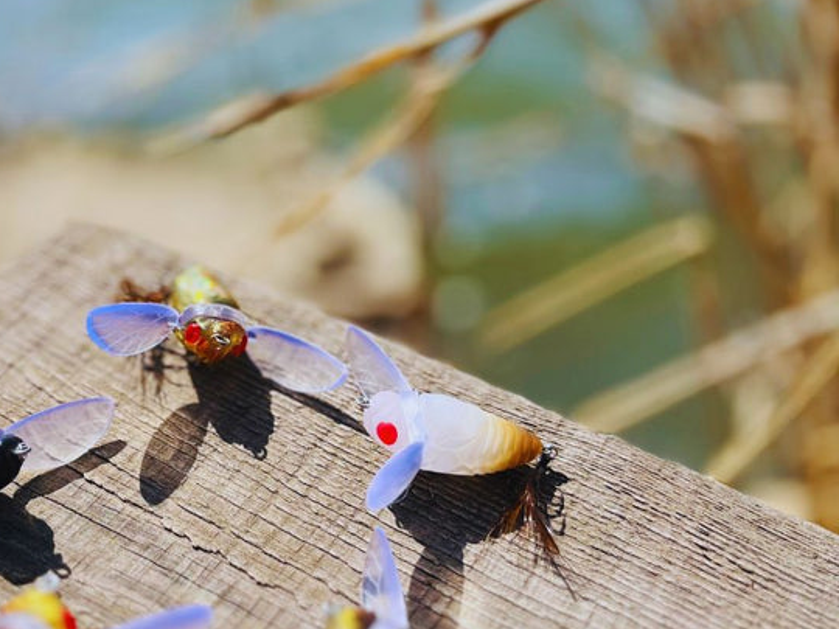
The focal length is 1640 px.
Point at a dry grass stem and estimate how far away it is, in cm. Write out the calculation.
Pixel: (595, 281)
Edges: (477, 340), (710, 222)
Apparent size = sqrt((710 - 477)**2 + (340 - 222)**2) = 261 px
True size ~ 8.3 cm
Depth = focal length * true size / apparent size = 1640 * 8.3 / 261 = 52.2 cm
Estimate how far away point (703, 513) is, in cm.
29.7
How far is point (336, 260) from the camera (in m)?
0.928
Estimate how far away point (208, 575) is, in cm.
28.6
